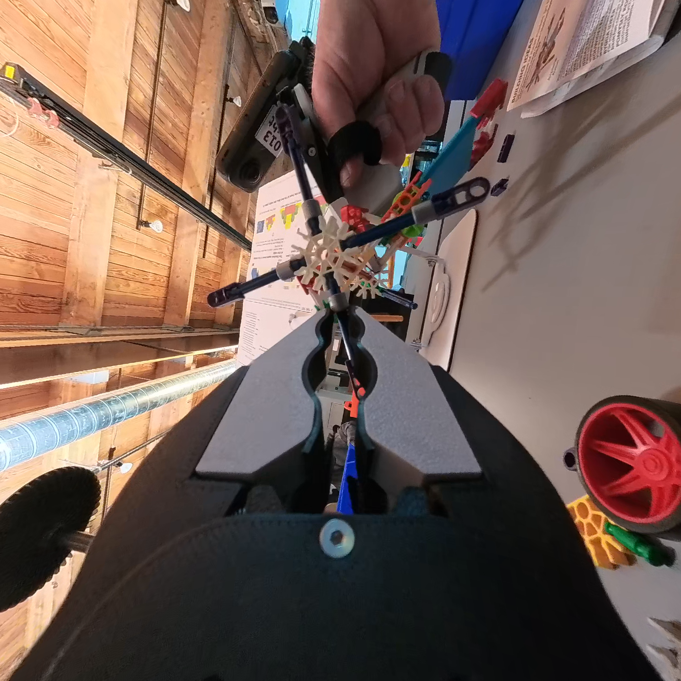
What is the depth value of the surface at x=149, y=404 (inches)? Return JSON. -> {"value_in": 96.6}
What's nearer the camera in this picture, the surface at x=403, y=25 or the surface at x=603, y=504? Return JSON. -> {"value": "surface at x=603, y=504"}
Tell me the distance from the viewpoint to the surface at x=203, y=387. [inches] Return JSON. -> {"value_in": 129.2}
Checking: how far is the surface at x=537, y=187 from the surface at x=603, y=504 (inches)? Return JSON. -> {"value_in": 8.6}
Can you tell how far the surface at x=537, y=187 is from the camera (inches)? Return JSON. -> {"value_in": 8.6}
How far back from the surface at x=410, y=401 is the surface at x=30, y=333 along the optical axis (inches)? Return JSON. -> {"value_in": 75.9}
